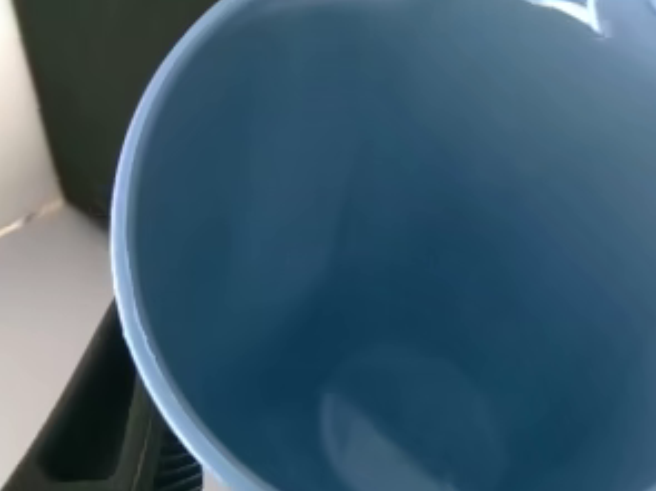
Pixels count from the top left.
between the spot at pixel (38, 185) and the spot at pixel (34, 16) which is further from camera The spot at pixel (38, 185) is further away.
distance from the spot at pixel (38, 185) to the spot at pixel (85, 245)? roughly 6.2 cm
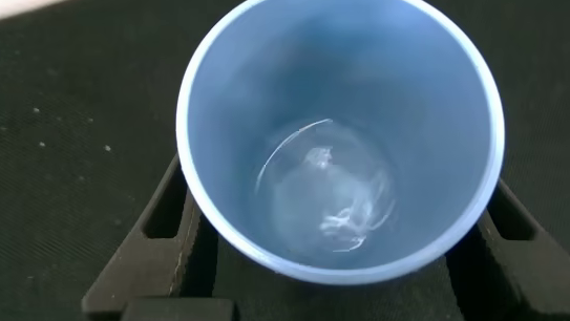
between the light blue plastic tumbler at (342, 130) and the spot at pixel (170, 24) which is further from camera The spot at pixel (170, 24) is further away.
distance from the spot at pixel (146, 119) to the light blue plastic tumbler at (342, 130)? roughly 12.3 cm
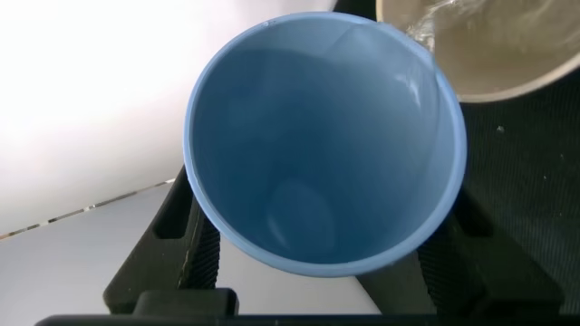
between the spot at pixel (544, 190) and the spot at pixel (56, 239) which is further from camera The spot at pixel (56, 239) is further away.
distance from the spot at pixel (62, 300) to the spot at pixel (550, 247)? roughly 39.6 cm
